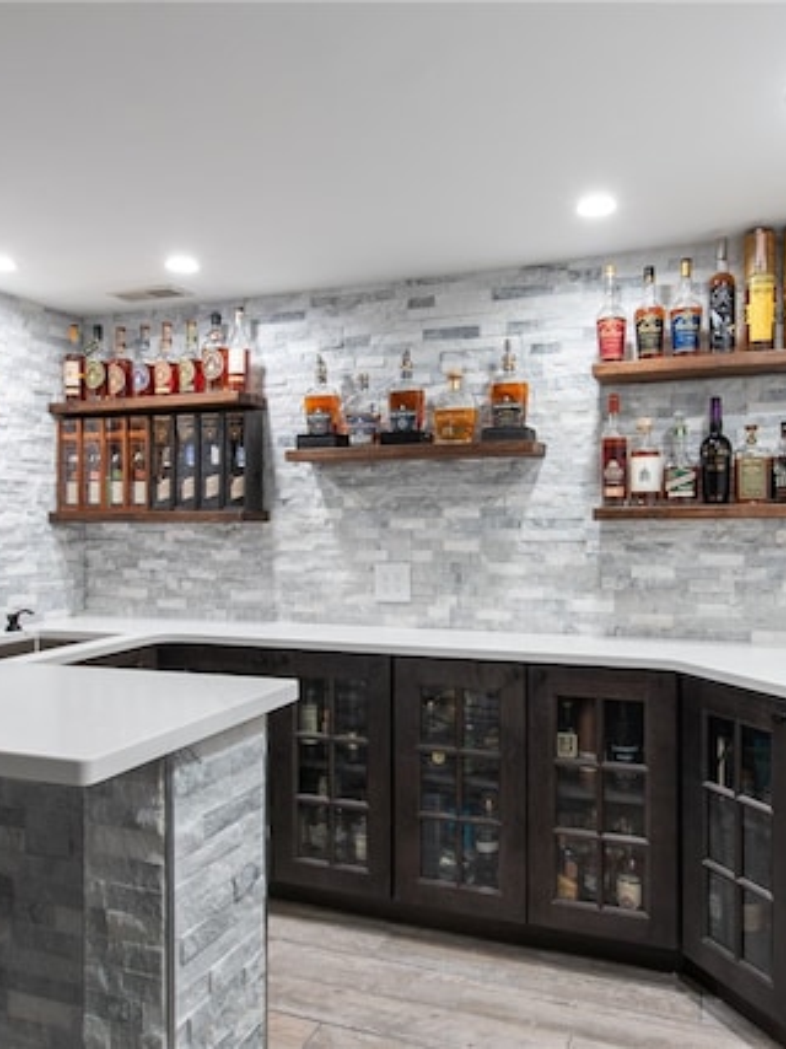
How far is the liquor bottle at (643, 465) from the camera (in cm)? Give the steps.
Edges: (649, 418), (643, 504)
Actual size ≈ 30.3 cm
Size in pixels = √((649 − 643)² + (504 − 418)²) = 86 px
Focal length ≈ 790 px
Distance from the camera = focal length × actual size / size in pixels = 790 × 30.3 / 86 = 278.3 cm
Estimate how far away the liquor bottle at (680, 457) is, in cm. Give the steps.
Edges: (680, 413), (680, 503)
Actual size ≈ 32.1 cm
Size in pixels = 503 − 413 = 90 px
Distance from the camera = focal length × actual size / size in pixels = 790 × 32.1 / 90 = 281.8 cm
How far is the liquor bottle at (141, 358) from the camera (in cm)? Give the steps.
Edges: (140, 322), (141, 396)
Actual size ≈ 33.2 cm
Size in pixels = √((141 − 140)² + (396 − 322)²) = 74 px
Distance from the camera = focal length × actual size / size in pixels = 790 × 33.2 / 74 = 354.4 cm
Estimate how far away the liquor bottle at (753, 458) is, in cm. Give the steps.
Edges: (753, 423), (753, 503)
Actual size ≈ 27.0 cm
Size in pixels = 503 − 423 = 80 px
Distance from the camera = focal length × actual size / size in pixels = 790 × 27.0 / 80 = 266.6 cm
